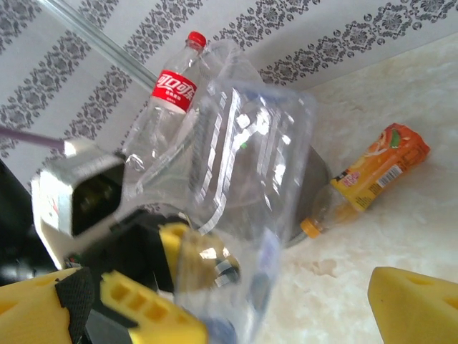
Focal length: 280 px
how big is the bottle at (x=399, y=148) lengthwise
=> Around 0.200 m, longest side.
Estimate how far from the lens the bottle at (x=399, y=148) is.
=> I'd say 0.369 m.
How much jaw opening does the bottle at (x=399, y=148) require?
=> Roughly 0.054 m.
